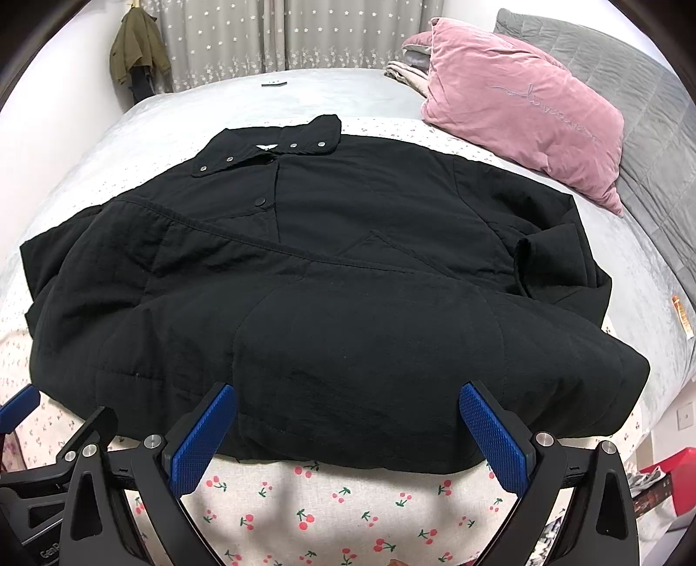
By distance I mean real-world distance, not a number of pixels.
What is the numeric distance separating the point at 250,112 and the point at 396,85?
606 millimetres

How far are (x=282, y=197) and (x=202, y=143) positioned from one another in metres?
0.343

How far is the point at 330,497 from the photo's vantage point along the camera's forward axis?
0.152m

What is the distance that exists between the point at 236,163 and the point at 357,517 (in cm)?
46.5

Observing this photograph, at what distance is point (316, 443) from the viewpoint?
0.438 ft

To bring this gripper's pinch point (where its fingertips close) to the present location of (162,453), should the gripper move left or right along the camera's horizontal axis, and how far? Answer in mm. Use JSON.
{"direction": "left", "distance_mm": 58}

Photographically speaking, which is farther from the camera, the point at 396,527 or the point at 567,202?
the point at 567,202

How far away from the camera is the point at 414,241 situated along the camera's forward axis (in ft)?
0.917

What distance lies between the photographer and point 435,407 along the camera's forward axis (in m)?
0.116

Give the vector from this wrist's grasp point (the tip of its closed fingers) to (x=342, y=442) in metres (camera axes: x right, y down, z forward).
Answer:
(-0.004, 0.037, 0.000)

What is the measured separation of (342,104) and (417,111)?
0.693ft

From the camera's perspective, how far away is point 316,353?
0.130m

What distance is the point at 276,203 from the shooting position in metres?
0.310

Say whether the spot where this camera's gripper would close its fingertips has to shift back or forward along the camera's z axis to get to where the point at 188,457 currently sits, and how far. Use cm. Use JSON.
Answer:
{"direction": "back", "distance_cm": 6.6}

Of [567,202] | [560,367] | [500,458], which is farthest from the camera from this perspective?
[567,202]

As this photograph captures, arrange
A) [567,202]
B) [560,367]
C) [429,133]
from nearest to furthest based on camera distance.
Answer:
[560,367], [567,202], [429,133]

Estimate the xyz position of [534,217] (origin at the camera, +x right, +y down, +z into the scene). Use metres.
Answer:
(0.270, -0.125, 0.303)

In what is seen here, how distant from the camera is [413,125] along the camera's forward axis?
511 millimetres

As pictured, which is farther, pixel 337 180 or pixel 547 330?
pixel 337 180

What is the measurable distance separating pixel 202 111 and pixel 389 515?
1016 millimetres

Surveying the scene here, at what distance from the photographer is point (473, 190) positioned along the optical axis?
13.48 inches

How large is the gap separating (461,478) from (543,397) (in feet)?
0.316

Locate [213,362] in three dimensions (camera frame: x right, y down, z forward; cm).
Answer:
(-8.0, 3.5, 14.2)

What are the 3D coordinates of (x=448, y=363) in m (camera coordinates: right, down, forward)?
(0.048, 0.029, 0.120)

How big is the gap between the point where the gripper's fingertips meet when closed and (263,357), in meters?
0.047

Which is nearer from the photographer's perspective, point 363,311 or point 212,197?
point 363,311

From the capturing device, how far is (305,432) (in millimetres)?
133
